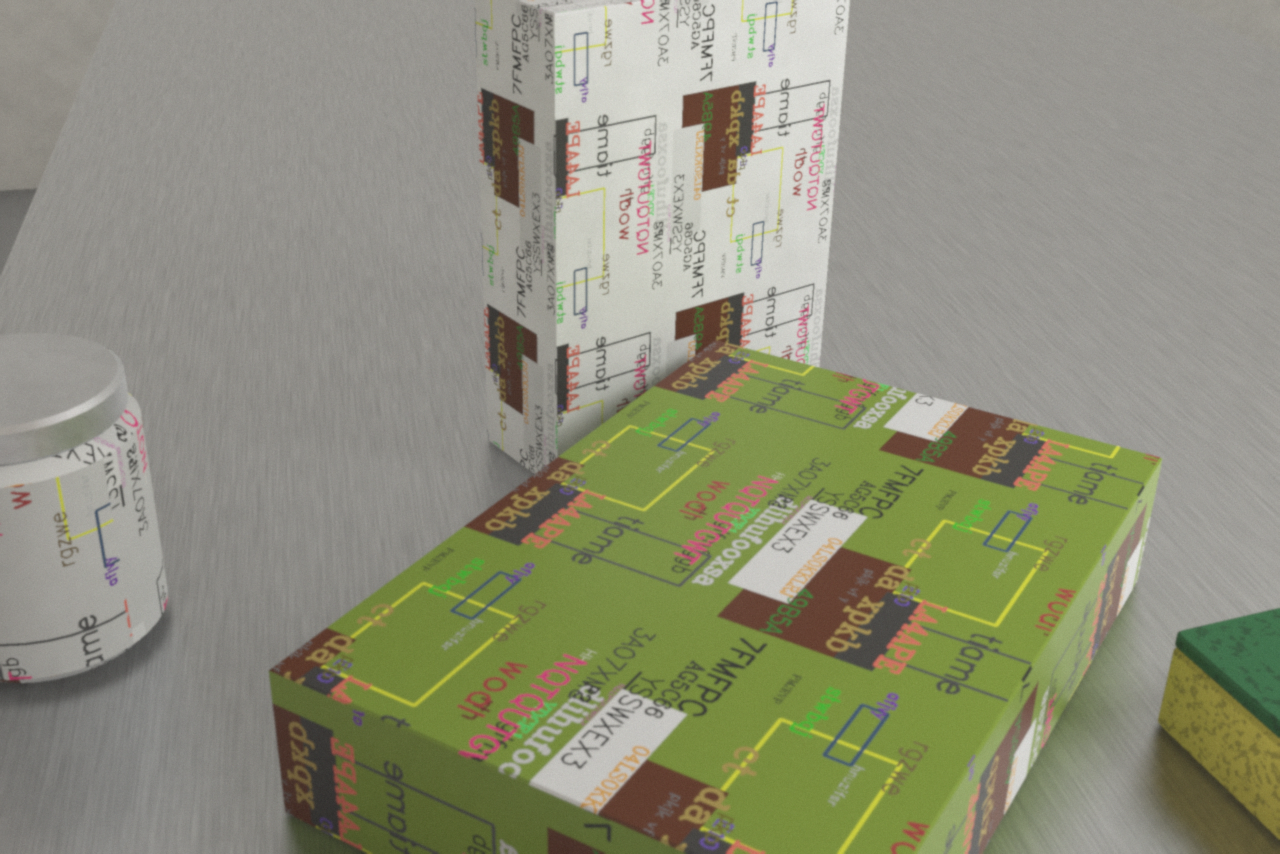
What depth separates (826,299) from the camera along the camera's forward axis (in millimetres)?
889

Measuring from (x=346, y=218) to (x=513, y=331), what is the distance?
349 millimetres

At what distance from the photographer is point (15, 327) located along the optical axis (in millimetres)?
834

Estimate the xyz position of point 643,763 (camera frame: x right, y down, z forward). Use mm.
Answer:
(1, 96, 440)

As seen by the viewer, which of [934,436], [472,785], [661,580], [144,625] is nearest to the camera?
[472,785]

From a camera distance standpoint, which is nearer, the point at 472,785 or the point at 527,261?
the point at 472,785

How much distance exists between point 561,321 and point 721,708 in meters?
0.237

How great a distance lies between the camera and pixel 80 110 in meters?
1.187

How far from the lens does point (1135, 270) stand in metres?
0.938

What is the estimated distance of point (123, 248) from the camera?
93.8 centimetres

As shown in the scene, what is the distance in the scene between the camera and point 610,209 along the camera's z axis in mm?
644

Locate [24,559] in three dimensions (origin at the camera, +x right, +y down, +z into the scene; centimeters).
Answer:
(-21.3, 4.6, 53.2)

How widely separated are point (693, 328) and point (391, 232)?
33.4 centimetres

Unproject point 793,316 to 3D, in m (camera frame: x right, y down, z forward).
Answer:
(0.074, -0.053, 0.739)

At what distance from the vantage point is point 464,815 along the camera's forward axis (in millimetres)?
453

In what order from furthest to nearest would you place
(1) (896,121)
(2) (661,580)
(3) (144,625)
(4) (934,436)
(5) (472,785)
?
(1) (896,121) → (4) (934,436) → (3) (144,625) → (2) (661,580) → (5) (472,785)

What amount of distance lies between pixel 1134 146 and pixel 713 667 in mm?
816

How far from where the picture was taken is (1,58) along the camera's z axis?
3067mm

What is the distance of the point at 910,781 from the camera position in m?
0.435

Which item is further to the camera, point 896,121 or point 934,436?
point 896,121

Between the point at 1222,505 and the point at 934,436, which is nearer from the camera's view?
the point at 934,436

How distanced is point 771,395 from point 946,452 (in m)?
0.081

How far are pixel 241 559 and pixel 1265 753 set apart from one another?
397 millimetres
